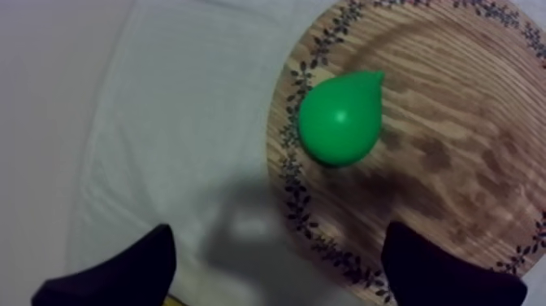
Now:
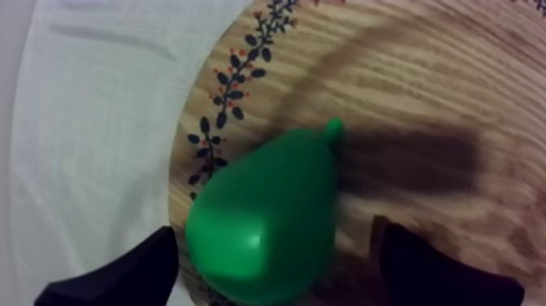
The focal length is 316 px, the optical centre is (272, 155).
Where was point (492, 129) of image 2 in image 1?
[470, 87]
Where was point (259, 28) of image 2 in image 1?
[342, 16]
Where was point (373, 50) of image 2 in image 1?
[403, 36]
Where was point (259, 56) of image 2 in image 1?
[340, 31]
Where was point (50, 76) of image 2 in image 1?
[163, 27]
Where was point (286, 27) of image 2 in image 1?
[357, 17]
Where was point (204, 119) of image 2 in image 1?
[303, 62]
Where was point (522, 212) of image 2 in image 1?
[490, 139]
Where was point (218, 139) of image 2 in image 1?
[310, 75]
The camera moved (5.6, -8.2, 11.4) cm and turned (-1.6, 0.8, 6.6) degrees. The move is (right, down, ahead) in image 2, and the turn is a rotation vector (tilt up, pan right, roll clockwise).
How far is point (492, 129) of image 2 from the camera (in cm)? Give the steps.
Match in image 1: (470, 87)
Lens distortion: too large to triangulate
Depth ≈ 14.8 cm
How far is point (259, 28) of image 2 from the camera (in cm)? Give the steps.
Match in image 1: (342, 16)
Lens distortion: too large to triangulate
Depth ≈ 17.2 cm
